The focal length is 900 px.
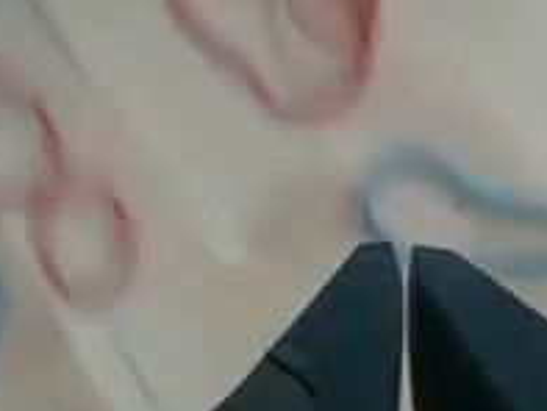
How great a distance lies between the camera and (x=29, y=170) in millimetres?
269

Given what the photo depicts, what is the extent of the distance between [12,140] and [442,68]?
0.421 feet

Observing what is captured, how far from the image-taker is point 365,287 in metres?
0.092

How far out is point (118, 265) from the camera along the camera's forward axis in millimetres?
256

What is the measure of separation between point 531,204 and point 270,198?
7.0 cm

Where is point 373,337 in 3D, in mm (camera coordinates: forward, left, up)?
(80, -9, -11)

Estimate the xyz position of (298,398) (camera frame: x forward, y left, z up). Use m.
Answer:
(0.069, -0.002, -0.014)

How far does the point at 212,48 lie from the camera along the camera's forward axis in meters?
0.264

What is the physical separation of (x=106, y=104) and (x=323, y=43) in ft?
0.218

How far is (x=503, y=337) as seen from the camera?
0.080 m

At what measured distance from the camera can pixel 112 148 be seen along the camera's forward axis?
0.265 meters

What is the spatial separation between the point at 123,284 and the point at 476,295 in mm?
176

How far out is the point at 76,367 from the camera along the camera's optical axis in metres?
0.252

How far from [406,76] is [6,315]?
13.0 cm

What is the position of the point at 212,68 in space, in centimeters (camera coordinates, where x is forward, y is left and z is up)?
(26.3, 1.7, 4.0)

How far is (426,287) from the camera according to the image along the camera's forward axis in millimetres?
93

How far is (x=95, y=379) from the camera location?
0.820 feet
